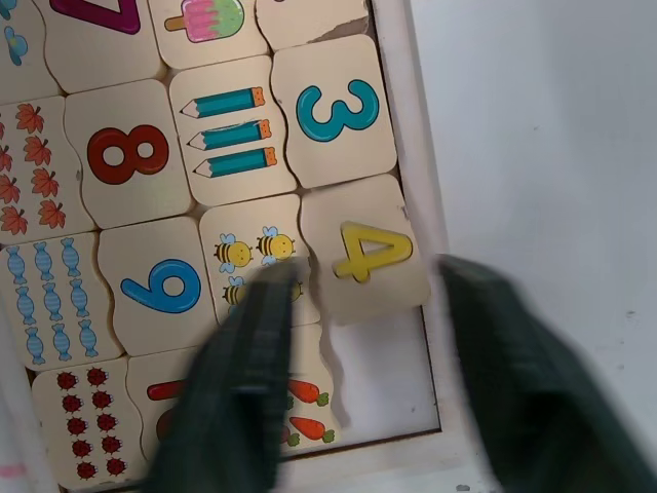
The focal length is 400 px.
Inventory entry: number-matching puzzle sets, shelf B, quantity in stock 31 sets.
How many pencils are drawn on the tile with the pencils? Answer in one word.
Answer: Three
the depth at the spot at pixel (136, 121)? Answer in a sentence.
Answer: It's about 10.2 centimeters away.
For this image, determine the depth of the spot at (410, 123). Tell me briefly.
Answer: Close to 10.5 centimeters.
If I'm looking through this camera, how far away is the spot at pixel (22, 252)? Tell me briefly.
Answer: 10.7 centimeters from the camera.
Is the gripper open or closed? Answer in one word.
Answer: Open
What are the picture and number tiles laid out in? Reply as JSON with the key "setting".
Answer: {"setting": "a shallow white puzzle tray"}
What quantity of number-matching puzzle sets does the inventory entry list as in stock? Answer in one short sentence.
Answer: The entry lists 31 sets in stock.
